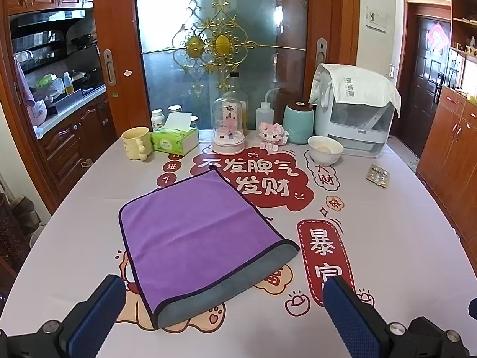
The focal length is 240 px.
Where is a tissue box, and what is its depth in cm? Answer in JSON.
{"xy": [175, 141], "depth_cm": 70.6}
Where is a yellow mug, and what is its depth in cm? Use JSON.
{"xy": [137, 140], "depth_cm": 67.1}
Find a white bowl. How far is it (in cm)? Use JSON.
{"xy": [322, 157], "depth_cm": 65.0}
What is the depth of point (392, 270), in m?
0.39
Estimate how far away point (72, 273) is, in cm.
41.5
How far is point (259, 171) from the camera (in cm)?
65.9
